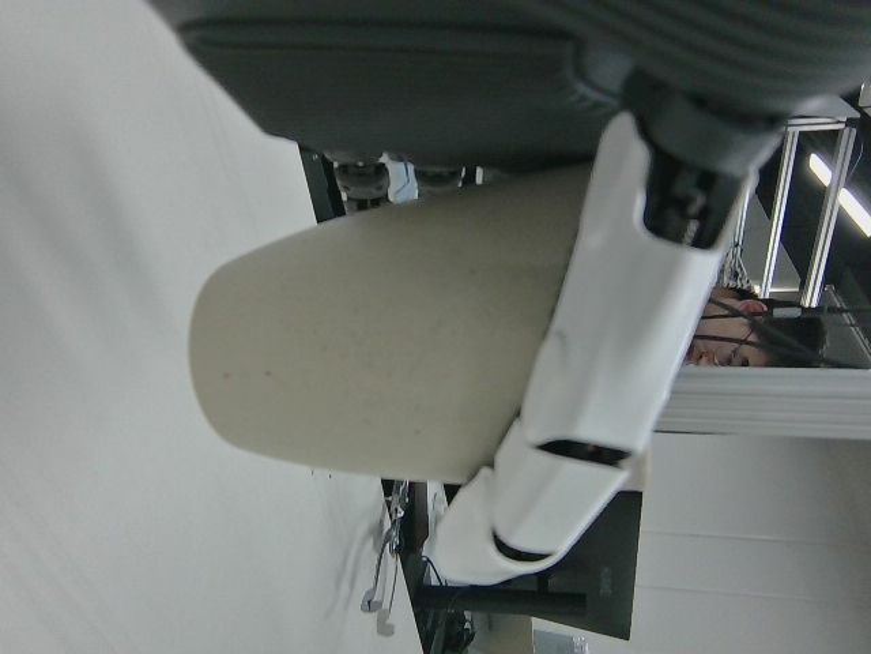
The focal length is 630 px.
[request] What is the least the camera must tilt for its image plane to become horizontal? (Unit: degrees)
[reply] 76°
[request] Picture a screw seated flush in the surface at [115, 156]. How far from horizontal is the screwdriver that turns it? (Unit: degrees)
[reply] 90°
